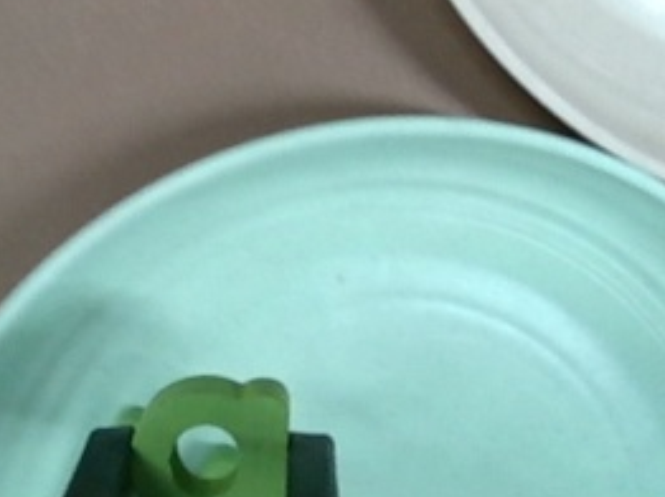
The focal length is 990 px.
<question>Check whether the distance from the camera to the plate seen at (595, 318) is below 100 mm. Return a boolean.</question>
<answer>false</answer>
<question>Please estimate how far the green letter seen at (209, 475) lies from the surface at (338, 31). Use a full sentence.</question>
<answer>Going straight from the green letter seen at (209, 475) to the surface at (338, 31) covers 92 mm.</answer>
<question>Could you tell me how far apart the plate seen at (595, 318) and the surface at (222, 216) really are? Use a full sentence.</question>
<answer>The estimated distance from the surface at (222, 216) to the plate seen at (595, 318) is 83 mm.</answer>
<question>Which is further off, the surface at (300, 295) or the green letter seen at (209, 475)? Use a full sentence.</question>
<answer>Of the surface at (300, 295) and the green letter seen at (209, 475), the one sitting further away is the surface at (300, 295).</answer>
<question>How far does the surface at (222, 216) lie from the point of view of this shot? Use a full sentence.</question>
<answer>Along the camera's viewing axis, the surface at (222, 216) is 191 mm out.</answer>
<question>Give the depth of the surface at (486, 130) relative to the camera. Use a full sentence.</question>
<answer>Along the camera's viewing axis, the surface at (486, 130) is 182 mm out.</answer>
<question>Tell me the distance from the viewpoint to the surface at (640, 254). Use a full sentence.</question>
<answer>In this image, the depth of the surface at (640, 254) is roughly 204 mm.</answer>
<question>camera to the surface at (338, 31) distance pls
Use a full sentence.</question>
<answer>The distance from the camera to the surface at (338, 31) is 202 mm.</answer>
